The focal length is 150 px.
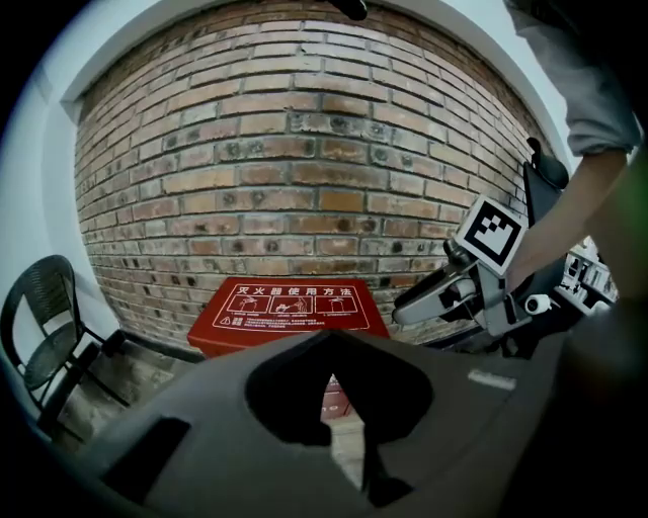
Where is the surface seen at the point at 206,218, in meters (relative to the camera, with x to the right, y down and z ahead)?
(-0.311, -0.100, 0.327)

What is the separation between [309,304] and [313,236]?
170mm

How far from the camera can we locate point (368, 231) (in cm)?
39.2

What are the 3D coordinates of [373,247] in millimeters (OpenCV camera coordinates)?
(127, -26, 411)

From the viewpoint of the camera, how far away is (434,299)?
16.4 cm

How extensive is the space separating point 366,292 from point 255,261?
0.294 m

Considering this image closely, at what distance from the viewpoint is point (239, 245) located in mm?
366

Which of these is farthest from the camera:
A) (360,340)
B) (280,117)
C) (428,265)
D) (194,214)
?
(428,265)

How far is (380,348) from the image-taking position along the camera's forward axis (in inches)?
2.73

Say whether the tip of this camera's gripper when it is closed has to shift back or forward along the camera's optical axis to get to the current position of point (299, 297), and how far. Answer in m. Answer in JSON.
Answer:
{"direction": "forward", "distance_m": 0.200}

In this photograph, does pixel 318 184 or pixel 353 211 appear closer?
pixel 318 184

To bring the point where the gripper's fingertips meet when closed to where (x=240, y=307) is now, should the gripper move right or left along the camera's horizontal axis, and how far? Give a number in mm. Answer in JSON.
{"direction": "left", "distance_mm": 180}

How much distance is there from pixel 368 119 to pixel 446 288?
0.391 meters

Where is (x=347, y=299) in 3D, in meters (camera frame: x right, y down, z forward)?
(0.044, 0.092, 0.314)

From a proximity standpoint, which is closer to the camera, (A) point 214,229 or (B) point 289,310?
(B) point 289,310

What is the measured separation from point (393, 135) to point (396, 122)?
3.6 centimetres

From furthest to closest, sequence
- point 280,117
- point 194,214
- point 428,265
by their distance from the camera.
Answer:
1. point 428,265
2. point 194,214
3. point 280,117

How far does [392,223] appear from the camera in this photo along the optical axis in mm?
391

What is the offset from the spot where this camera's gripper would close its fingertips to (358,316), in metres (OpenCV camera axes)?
(0.052, 0.059, 0.164)

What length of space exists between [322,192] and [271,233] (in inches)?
6.23

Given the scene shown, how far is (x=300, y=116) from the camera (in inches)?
10.65

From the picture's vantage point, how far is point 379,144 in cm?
31.1

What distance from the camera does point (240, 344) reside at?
0.669ft

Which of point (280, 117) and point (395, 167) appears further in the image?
point (395, 167)

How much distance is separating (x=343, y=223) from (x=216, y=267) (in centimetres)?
37.7

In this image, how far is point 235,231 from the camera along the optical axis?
350 millimetres

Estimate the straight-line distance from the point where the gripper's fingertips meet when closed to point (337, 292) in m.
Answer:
0.226
